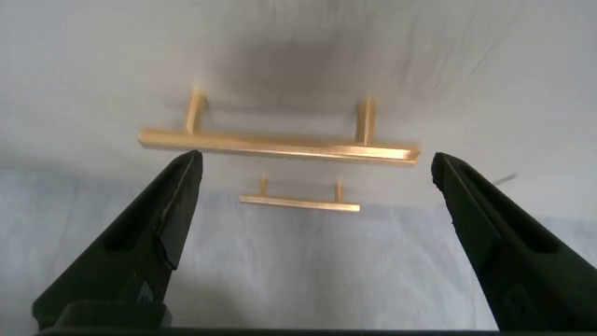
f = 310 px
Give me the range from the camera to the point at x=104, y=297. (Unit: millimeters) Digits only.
73

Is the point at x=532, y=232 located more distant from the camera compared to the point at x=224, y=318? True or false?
false

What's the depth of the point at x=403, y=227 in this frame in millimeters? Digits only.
548

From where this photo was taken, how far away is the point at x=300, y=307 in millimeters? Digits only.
519

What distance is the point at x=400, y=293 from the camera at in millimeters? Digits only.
518

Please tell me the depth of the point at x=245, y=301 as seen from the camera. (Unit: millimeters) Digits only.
526

